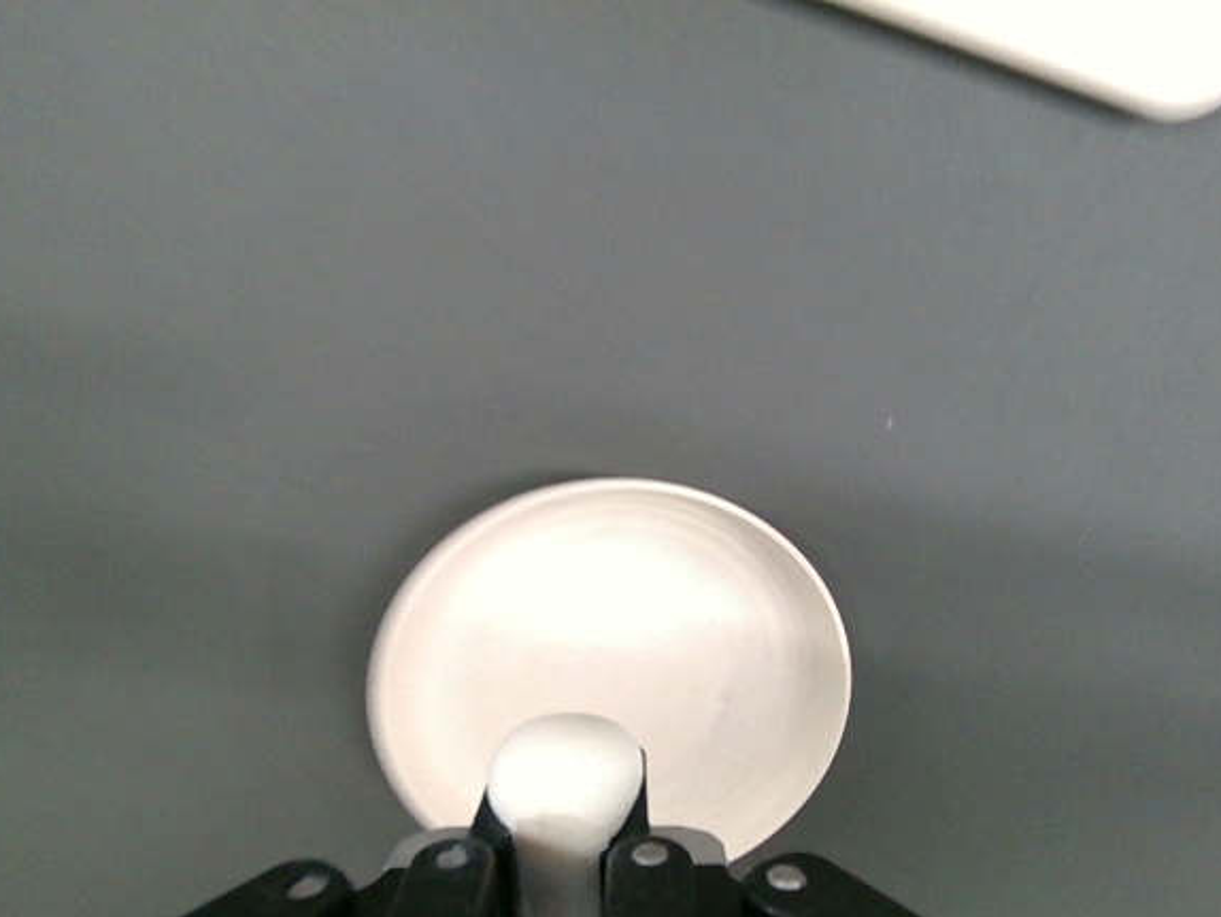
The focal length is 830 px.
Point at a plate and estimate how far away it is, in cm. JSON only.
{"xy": [607, 639], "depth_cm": 36.1}
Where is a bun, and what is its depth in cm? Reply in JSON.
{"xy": [562, 822], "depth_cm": 12.6}
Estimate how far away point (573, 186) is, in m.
0.305
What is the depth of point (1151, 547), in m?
0.372
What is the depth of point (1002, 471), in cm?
35.5
